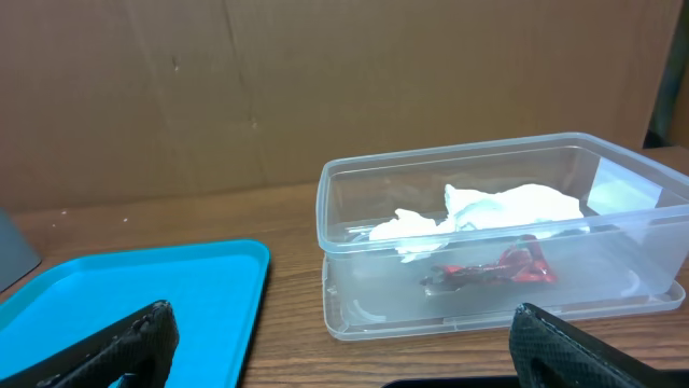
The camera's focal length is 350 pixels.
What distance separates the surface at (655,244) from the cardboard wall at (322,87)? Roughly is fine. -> Roughly 46 centimetres
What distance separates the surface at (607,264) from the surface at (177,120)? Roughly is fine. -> Roughly 61 centimetres
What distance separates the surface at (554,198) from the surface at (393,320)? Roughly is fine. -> Roughly 25 centimetres
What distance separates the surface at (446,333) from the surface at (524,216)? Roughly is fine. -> Roughly 18 centimetres
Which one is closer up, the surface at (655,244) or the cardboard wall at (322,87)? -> The surface at (655,244)
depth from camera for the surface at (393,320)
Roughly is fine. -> Roughly 32 centimetres
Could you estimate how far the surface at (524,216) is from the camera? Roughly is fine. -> Roughly 40 centimetres
